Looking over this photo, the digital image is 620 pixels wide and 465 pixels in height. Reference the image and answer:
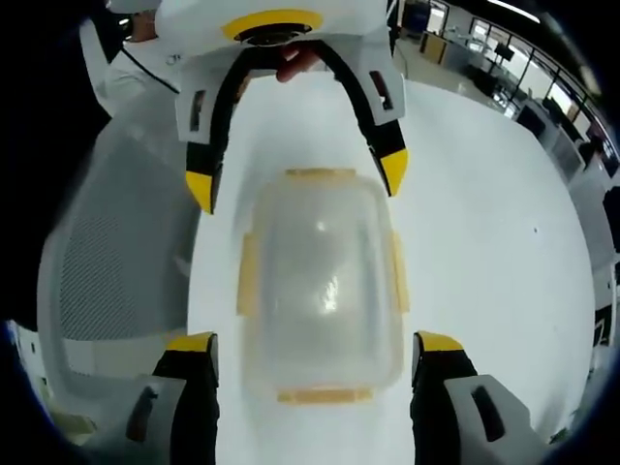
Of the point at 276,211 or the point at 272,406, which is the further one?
the point at 276,211

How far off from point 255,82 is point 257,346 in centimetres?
56.3

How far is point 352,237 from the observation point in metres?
0.226

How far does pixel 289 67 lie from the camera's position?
0.330 feet

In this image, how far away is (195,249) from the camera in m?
0.227

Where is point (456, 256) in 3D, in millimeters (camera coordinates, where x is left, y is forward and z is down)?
(-181, 213, 21)

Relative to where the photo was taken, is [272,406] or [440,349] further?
[272,406]

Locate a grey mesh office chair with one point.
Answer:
[106,262]

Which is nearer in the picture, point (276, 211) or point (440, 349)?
point (440, 349)

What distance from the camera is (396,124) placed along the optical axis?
10.6 cm

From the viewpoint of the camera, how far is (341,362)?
0.175m

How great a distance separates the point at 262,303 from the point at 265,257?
5.1 centimetres

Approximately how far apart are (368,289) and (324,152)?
197 millimetres

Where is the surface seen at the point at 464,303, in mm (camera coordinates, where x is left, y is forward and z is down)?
(-182, 190, 78)

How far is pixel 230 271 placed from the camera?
214 mm

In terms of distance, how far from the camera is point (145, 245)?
7.54 inches

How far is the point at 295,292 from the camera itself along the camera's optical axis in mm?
205

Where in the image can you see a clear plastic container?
(322,275)

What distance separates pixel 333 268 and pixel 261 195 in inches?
5.11
